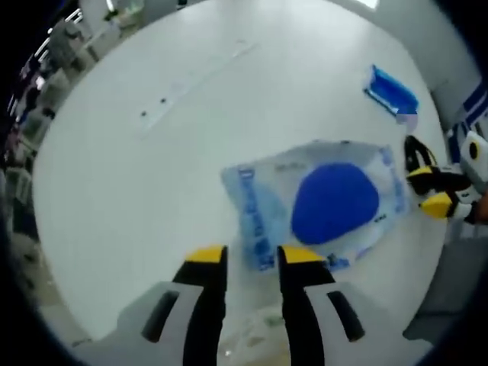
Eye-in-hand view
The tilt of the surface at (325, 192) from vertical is 90°.
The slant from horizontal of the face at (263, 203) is 25°.
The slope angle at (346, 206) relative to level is 2°.
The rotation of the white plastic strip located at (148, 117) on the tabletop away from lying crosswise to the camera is 50°.
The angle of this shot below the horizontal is 76°.
